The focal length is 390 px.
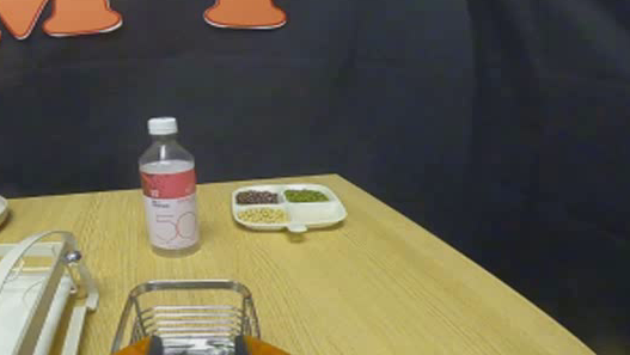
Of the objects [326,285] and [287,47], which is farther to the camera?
[287,47]

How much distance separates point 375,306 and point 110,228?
342mm

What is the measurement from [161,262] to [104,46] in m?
0.472

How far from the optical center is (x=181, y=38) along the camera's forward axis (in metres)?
0.644

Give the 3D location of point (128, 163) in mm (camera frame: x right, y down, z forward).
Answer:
(-347, -35, 677)

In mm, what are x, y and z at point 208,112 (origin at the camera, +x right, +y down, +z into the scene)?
(-194, -141, 708)

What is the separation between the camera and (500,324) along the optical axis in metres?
0.362

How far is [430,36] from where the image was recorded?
2.619ft

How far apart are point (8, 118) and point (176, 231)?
468 mm

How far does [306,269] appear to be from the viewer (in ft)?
1.375

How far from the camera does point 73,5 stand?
21.39 inches

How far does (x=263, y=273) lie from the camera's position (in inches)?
15.90

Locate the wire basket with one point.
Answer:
(190,318)

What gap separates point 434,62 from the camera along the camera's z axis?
820 mm

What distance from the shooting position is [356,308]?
369 mm

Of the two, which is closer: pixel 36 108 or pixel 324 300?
pixel 324 300

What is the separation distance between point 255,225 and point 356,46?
1.689ft
